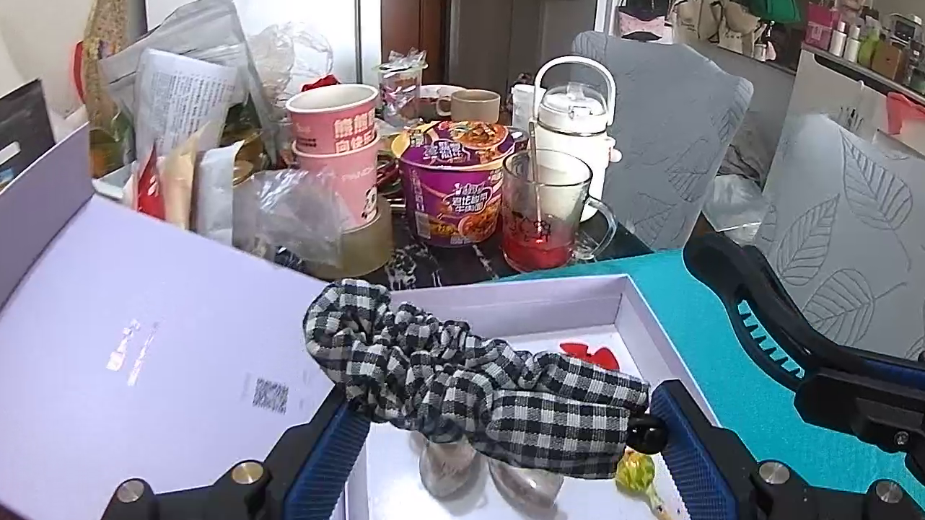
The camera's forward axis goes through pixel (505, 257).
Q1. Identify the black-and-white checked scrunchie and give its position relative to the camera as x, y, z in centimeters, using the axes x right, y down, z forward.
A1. (-0.9, 2.6, 10.0)

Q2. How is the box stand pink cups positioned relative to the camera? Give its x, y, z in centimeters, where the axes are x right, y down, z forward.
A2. (-14.8, -10.4, 35.6)

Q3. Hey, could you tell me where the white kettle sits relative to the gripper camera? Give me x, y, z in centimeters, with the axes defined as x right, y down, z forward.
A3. (7.5, -14.7, 46.9)

